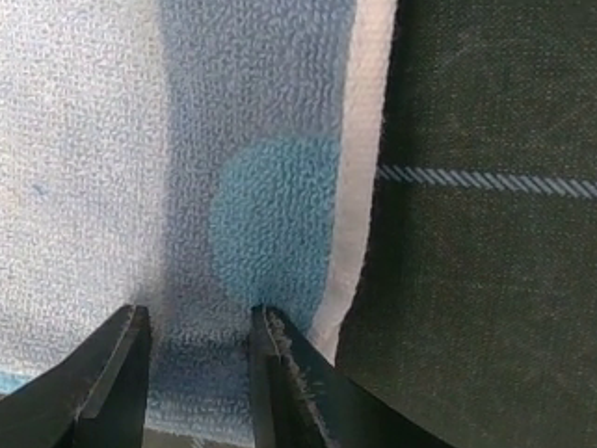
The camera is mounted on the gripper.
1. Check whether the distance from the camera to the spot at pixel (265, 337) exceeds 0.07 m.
Yep.
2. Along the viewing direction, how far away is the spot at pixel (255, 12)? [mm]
Maybe 127 mm.
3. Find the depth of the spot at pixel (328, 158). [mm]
Estimated at 134 mm.
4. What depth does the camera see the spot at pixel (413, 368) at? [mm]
151 mm.
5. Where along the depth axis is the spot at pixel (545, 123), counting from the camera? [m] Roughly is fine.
Depth: 0.13 m.
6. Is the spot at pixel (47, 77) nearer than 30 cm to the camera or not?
Yep.
